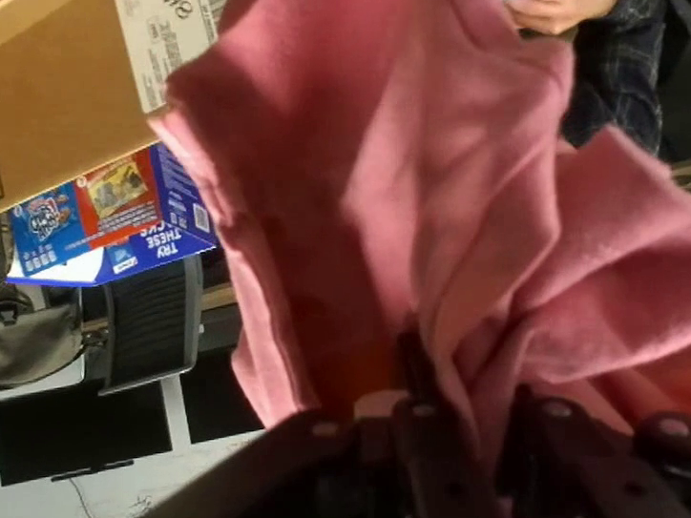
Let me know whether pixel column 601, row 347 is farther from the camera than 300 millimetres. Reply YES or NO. NO.
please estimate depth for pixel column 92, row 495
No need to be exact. Approximately 325 centimetres.
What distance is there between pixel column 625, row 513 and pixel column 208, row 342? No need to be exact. Approximately 300 centimetres.
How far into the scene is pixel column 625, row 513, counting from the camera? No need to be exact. Approximately 9 centimetres.
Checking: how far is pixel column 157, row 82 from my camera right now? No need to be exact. Approximately 55 centimetres.
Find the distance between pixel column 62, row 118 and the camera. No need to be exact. Approximately 58 centimetres.
